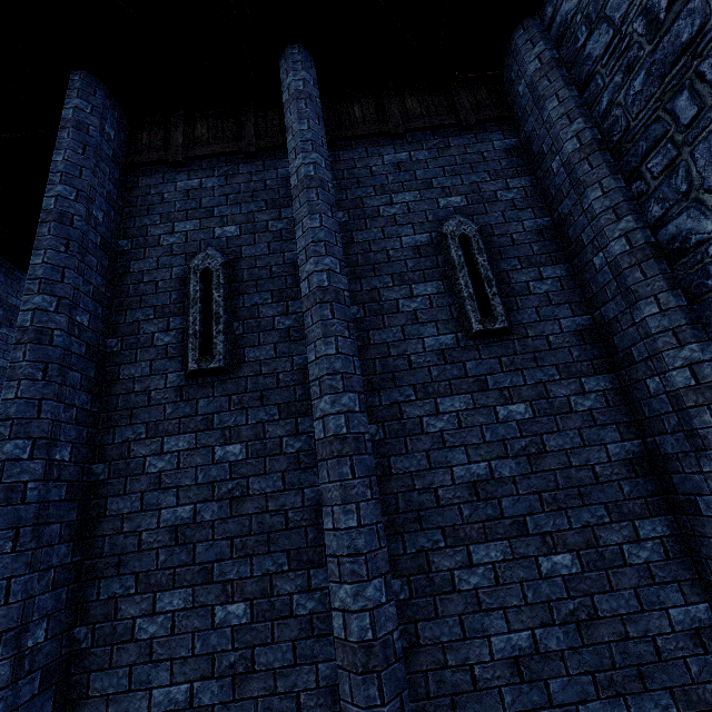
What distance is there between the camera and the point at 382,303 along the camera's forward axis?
14.7 feet

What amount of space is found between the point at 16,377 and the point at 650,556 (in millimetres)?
6326

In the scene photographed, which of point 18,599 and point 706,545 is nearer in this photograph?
point 18,599

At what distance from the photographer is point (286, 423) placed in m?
4.00

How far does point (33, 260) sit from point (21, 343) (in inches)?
38.5

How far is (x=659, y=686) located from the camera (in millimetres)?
3104

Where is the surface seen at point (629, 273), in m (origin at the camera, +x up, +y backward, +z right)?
(0.87, -3.75, 2.88)

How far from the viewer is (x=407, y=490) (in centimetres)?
371

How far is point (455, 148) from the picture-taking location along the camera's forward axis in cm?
534

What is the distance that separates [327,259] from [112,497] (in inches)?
134

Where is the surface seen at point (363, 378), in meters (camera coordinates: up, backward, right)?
(-0.27, -4.14, 0.08)

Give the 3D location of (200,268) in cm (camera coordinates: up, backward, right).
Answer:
(113, -462, -201)

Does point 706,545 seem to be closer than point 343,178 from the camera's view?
Yes

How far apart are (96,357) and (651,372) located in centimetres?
607

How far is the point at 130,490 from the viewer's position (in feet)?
12.5

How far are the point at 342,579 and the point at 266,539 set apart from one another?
115cm

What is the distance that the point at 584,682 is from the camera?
3129 mm

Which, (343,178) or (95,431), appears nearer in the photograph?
(95,431)

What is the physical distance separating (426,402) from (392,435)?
0.55 meters

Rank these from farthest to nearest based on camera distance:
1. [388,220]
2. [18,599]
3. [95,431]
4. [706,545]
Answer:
[388,220] → [95,431] → [706,545] → [18,599]

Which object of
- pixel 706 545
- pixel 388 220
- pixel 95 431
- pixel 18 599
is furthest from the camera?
pixel 388 220

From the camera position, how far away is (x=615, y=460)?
12.3ft

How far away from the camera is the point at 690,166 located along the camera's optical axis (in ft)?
10.8
